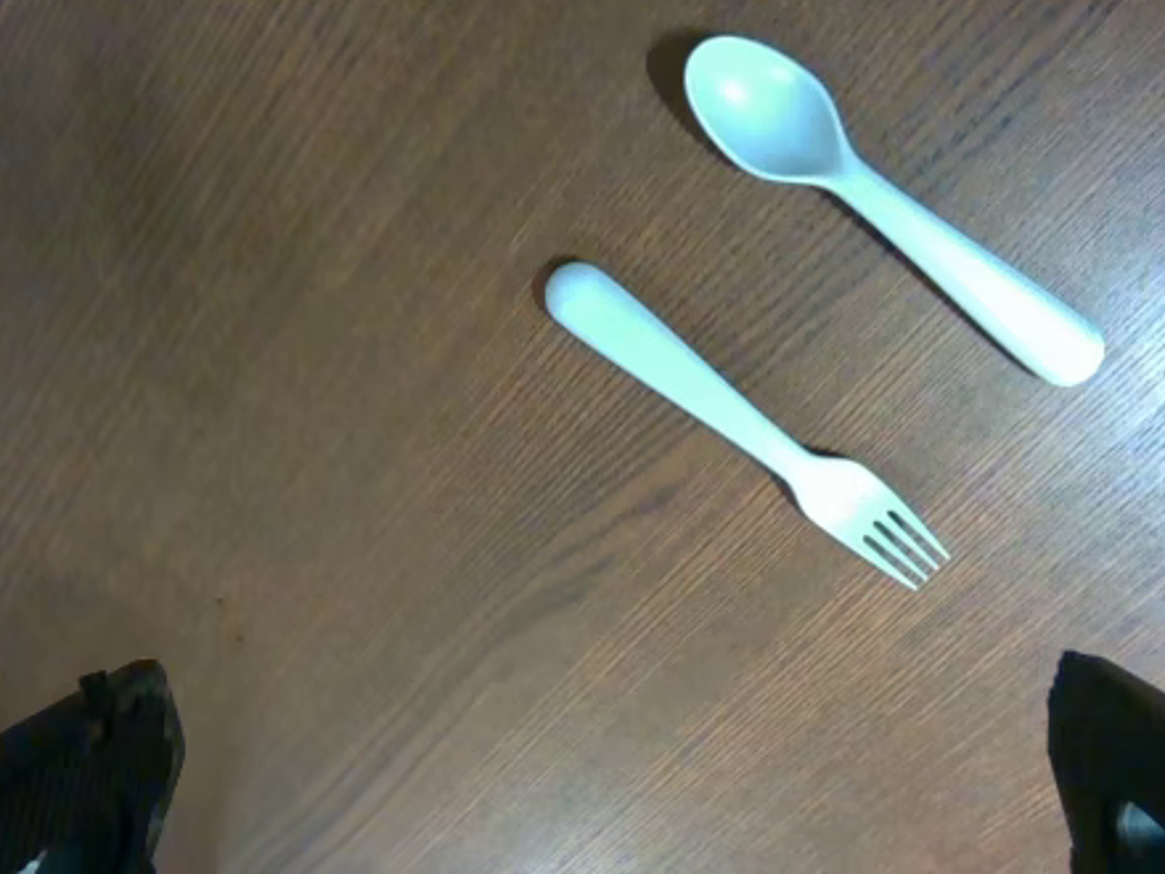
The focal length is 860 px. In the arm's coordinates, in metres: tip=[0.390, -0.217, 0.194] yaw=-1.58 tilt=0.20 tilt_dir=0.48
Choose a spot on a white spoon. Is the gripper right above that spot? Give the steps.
White spoon: at (761, 101)
Going straight down, the gripper lands at: (651, 355)
Gap right in the image ≈ 0.031 m
Gap up in the image ≈ 0.079 m
Image right, in the arm's axes = (cos(yaw), sin(yaw)) = (cos(-1.58), sin(-1.58)) = (-0.009, -1.000)
Image up, in the arm's axes = (-sin(yaw), cos(yaw)) = (1.000, -0.009)
Move = gap right × image right + gap up × image up = 0.031 × (-0.009, -1.000) + 0.079 × (1.000, -0.009) = (0.079, -0.032) m
Goal = tip + move = (0.390, -0.217) + (0.079, -0.032) = (0.469, -0.249) m
Distance to move = √(0.079² + (-0.032)²) = 0.085 m
Lined up (within 0.02 m)? 0.085 ≥ 0.02, so no
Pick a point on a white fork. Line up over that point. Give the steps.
White fork: at (843, 493)
Going straight down, the gripper lands at: (651, 355)
Gap right in the image ≈ 0.066 m
Gap up in the image ≈ -0.047 m
Image right, in the arm's axes = (cos(yaw), sin(yaw)) = (cos(-1.58), sin(-1.58)) = (-0.009, -1.000)
Image up, in the arm's axes = (-sin(yaw), cos(yaw)) = (1.000, -0.009)
Move = gap right × image right + gap up × image up = 0.066 × (-0.009, -1.000) + (-0.047) × (1.000, -0.009) = (-0.048, -0.066) m
Goal = tip + move = (0.390, -0.217) + (-0.048, -0.066) = (0.342, -0.283) m
Distance to move = √((-0.048)² + (-0.066)²) = 0.082 m
Lined up to begin with (within 0.02 m)? 0.082 ≥ 0.02, so no
